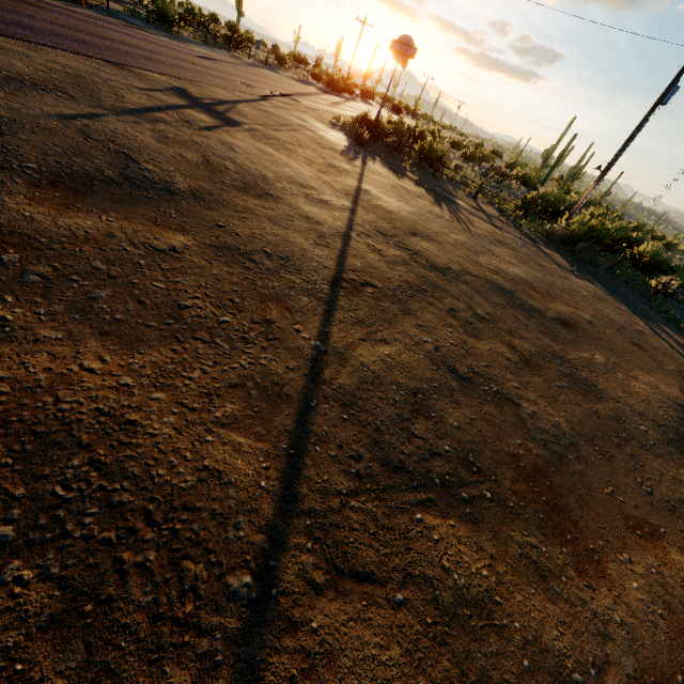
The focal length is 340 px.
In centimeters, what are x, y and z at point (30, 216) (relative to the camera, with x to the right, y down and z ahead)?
(-356, -143, 391)

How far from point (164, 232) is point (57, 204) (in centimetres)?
121

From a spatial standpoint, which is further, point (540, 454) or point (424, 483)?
point (540, 454)

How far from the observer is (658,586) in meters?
3.38

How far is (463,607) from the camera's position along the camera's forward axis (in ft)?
8.34

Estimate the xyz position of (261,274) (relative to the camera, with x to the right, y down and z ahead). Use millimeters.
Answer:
(-1152, -969, 4883)

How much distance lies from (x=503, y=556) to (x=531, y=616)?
0.43 metres

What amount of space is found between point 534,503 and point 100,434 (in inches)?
160

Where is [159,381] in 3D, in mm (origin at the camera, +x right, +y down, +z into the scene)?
(-1584, 339, 2973)

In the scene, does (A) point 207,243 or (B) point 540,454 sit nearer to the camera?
(B) point 540,454

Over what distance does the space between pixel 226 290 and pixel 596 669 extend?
4.92 m

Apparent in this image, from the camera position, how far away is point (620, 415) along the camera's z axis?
577cm

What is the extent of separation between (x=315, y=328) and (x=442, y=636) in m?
3.19

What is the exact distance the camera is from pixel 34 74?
22.5 ft

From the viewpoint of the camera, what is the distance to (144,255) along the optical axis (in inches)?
164

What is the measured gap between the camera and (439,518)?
120 inches

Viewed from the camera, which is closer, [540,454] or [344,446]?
[344,446]

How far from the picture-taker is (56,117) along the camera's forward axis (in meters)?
5.79

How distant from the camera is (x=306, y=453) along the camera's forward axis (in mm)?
3023

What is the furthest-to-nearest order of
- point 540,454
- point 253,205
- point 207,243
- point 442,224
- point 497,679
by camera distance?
point 442,224, point 253,205, point 207,243, point 540,454, point 497,679

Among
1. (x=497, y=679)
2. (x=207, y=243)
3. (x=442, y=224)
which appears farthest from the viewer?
(x=442, y=224)

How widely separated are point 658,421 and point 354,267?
6060 millimetres

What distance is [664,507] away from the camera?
4.39 m
